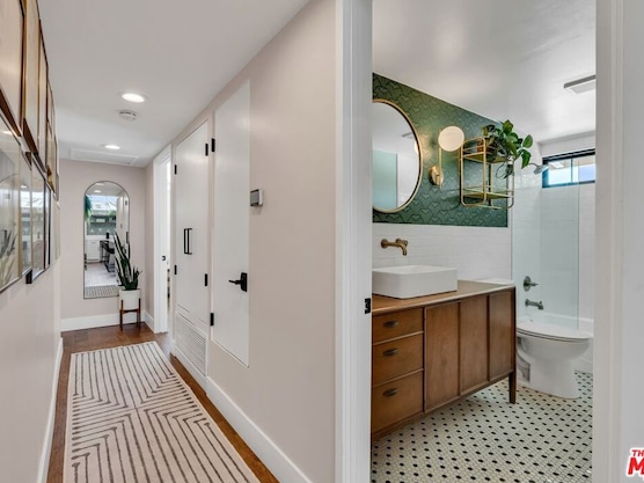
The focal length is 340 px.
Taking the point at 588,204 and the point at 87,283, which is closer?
the point at 588,204

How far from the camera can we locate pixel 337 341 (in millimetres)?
1349

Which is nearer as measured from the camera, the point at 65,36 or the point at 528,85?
the point at 65,36

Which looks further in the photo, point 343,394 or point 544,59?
point 544,59

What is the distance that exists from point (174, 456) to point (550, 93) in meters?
3.66

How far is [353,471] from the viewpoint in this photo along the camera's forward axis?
134 cm

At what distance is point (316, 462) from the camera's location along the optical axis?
146 cm

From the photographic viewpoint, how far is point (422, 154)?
2.72 metres

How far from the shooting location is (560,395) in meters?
2.72

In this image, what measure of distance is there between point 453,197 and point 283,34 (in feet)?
6.54

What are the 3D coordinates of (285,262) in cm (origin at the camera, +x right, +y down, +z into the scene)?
(-19, 10, 169)

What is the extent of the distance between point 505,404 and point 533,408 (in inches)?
7.1

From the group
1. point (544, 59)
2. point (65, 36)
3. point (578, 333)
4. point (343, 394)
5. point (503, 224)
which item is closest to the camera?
point (343, 394)

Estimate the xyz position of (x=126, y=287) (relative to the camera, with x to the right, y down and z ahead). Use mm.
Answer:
(-2603, 615, 4424)

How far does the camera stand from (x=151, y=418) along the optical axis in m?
2.27

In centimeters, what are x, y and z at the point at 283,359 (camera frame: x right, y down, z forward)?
(-20, 59, 170)

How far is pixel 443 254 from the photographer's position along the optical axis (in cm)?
289

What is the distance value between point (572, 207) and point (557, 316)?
1132 millimetres

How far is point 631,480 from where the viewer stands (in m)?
0.63

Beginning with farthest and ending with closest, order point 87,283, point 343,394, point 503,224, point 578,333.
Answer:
point 87,283 → point 503,224 → point 578,333 → point 343,394

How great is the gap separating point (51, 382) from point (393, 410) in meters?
2.25

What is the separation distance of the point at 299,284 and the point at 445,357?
1.07 m

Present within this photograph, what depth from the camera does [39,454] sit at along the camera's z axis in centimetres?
150
